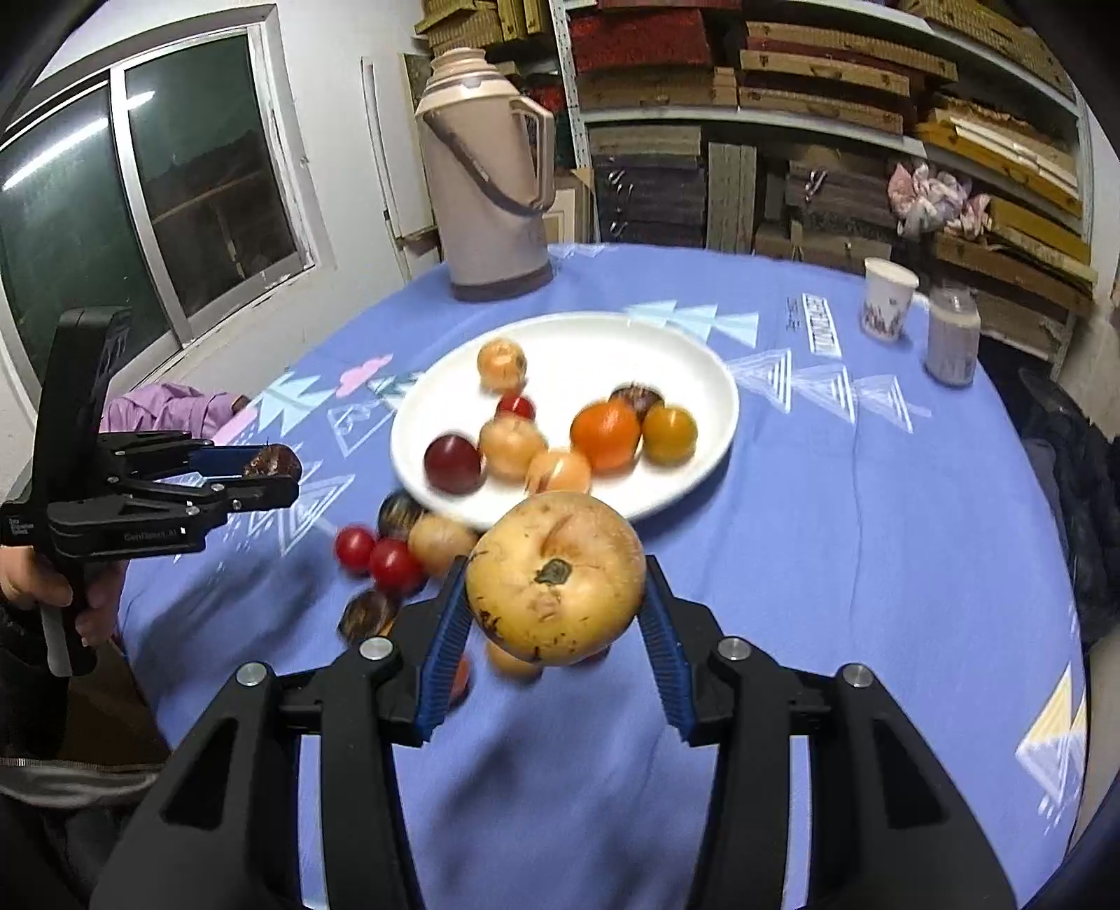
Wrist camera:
To get to the cherry tomato at x=394, y=567, does the paper cup need to travel up or down in the frame? down
Given the cherry tomato at x=394, y=567, is the paper cup left or right of it in the image? right
How should the purple cloth at x=188, y=412 be displaced, using the camera's left/right, up/down and forward/back directions, so that it sits where the cherry tomato at x=394, y=567 is? In cm, please. right by 70.8 / down by 16.7 / back by 46.0
